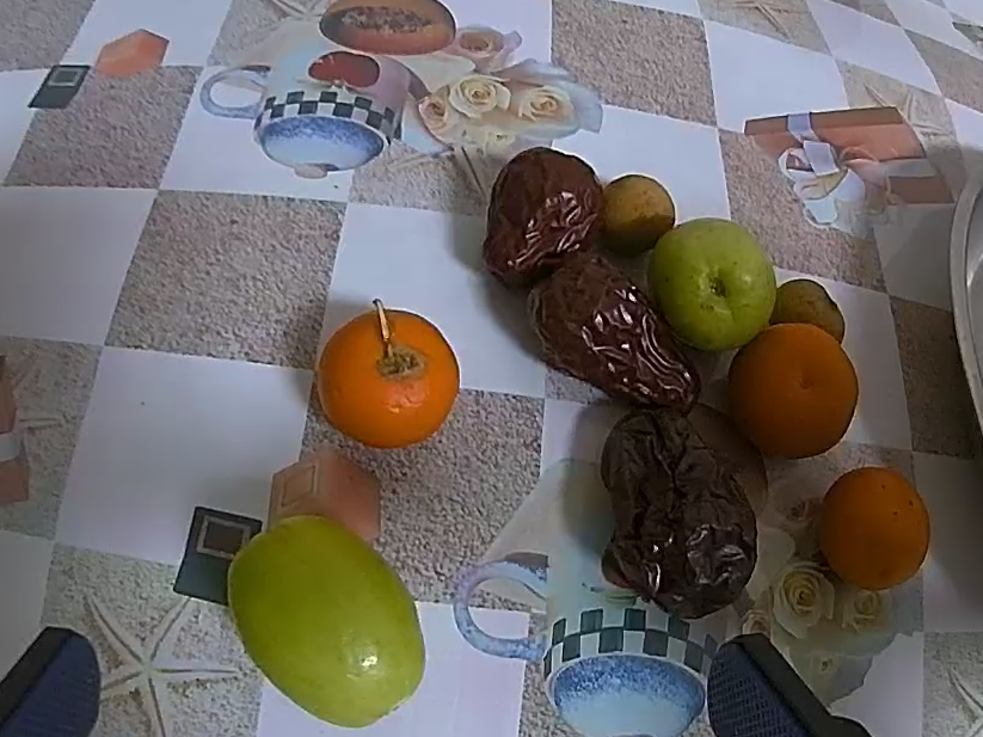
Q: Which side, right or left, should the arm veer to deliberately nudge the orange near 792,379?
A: Right.
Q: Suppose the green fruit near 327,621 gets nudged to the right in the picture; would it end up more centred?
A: Yes.
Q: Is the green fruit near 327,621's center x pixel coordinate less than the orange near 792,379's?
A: Yes.
